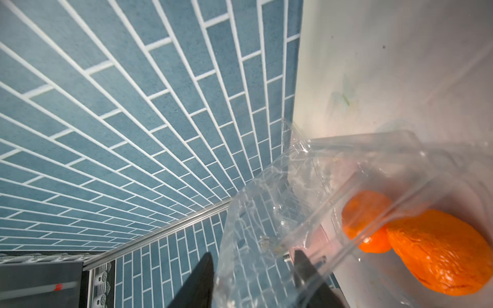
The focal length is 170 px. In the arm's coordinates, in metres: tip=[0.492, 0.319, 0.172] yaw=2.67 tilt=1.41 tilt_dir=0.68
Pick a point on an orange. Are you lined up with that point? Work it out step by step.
Orange: pixel (444, 251)
Spot straight below the gripper: right of the image
Offset right in the image ≈ 0.053 m (measured parallel to the ground, though from here the point appears left of the landing spot)
Offset up in the image ≈ -0.020 m
Image right, in the arm's axes = (cos(yaw), sin(yaw)) = (cos(2.67), sin(2.67)) = (-0.891, 0.454)
Image up, in the arm's axes = (-sin(yaw), cos(yaw)) = (-0.454, -0.891)
Move = offset right * image right + offset up * image up = 0.053 * (-0.891, 0.454) + (-0.020) * (-0.454, -0.891) = (-0.038, 0.042) m
New position = tip + move = (0.492, 0.319) + (-0.038, 0.042) = (0.454, 0.361) m
Distance to move = sqrt((-0.038)^2 + 0.042^2) = 0.057 m
Lined up (within 0.02 m)? 0.057 >= 0.02, so no
